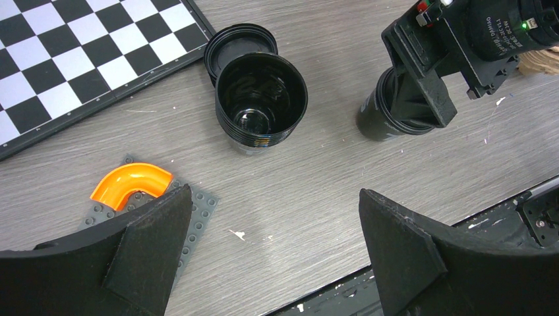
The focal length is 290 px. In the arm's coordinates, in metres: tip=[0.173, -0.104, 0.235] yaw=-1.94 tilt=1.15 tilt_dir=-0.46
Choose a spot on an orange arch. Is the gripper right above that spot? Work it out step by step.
Orange arch: at (136, 177)
Going straight down, the gripper lands at: (243, 219)
Offset right in the image ≈ -0.125 m
Offset up in the image ≈ 0.044 m
Image right, in the arm's axes = (cos(yaw), sin(yaw)) = (cos(-1.94), sin(-1.94)) = (-0.361, -0.933)
Image up, in the arm's axes = (-sin(yaw), cos(yaw)) = (0.933, -0.361)
Move = offset right × image right + offset up × image up = -0.125 × (-0.361, -0.933) + 0.044 × (0.933, -0.361) = (0.086, 0.101) m
New position = tip + move = (0.173, -0.104) + (0.086, 0.101) = (0.259, -0.003) m
Distance to move = √(0.086² + 0.101²) = 0.133 m
Lined up (within 0.02 m)? 0.133 ≥ 0.02, so no
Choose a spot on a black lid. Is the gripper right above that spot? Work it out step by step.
Black lid: at (243, 39)
Going straight down, the gripper lands at: (243, 219)
Offset right in the image ≈ -0.011 m
Offset up in the image ≈ 0.230 m
Image right, in the arm's axes = (cos(yaw), sin(yaw)) = (cos(-1.94), sin(-1.94)) = (-0.361, -0.933)
Image up, in the arm's axes = (-sin(yaw), cos(yaw)) = (0.933, -0.361)
Move = offset right × image right + offset up × image up = -0.011 × (-0.361, -0.933) + 0.230 × (0.933, -0.361) = (0.219, -0.073) m
New position = tip + move = (0.173, -0.104) + (0.219, -0.073) = (0.392, -0.177) m
Distance to move = √(0.219² + (-0.073)²) = 0.231 m
Lined up (within 0.02 m)? 0.231 ≥ 0.02, so no
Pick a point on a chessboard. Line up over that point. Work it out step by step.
Chessboard: at (88, 49)
Going straight down, the gripper lands at: (243, 219)
Offset right in the image ≈ -0.204 m
Offset up in the image ≈ 0.205 m
Image right, in the arm's axes = (cos(yaw), sin(yaw)) = (cos(-1.94), sin(-1.94)) = (-0.361, -0.933)
Image up, in the arm's axes = (-sin(yaw), cos(yaw)) = (0.933, -0.361)
Move = offset right × image right + offset up × image up = -0.204 × (-0.361, -0.933) + 0.205 × (0.933, -0.361) = (0.265, 0.116) m
New position = tip + move = (0.173, -0.104) + (0.265, 0.116) = (0.438, 0.012) m
Distance to move = √(0.265² + 0.116²) = 0.289 m
Lined up already (within 0.02 m)? 0.289 ≥ 0.02, so no
